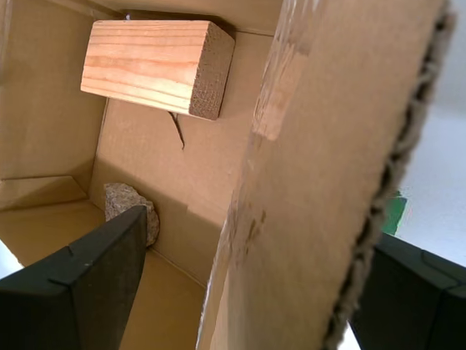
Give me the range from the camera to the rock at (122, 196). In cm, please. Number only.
28.4
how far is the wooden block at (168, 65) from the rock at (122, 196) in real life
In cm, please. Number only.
12.4
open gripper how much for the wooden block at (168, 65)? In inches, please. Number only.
2.3
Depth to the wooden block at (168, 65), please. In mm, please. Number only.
218
